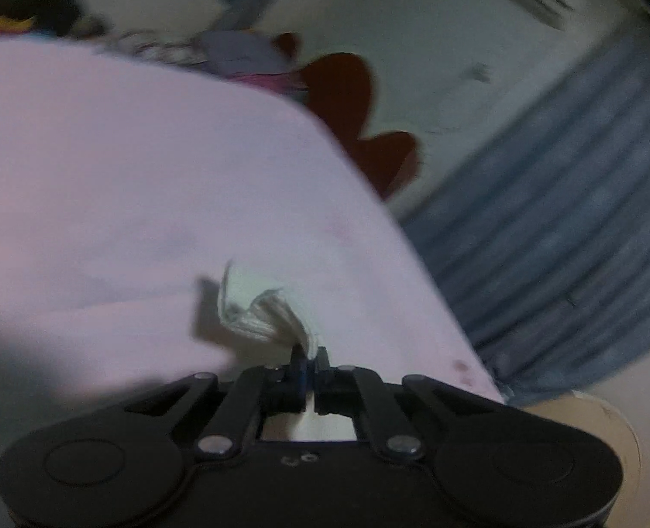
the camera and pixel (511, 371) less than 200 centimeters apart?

yes

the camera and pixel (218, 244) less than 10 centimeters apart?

no

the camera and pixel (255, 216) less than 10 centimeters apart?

no

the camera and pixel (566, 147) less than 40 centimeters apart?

no

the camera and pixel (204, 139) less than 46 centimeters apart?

yes

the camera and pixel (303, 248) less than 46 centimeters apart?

yes

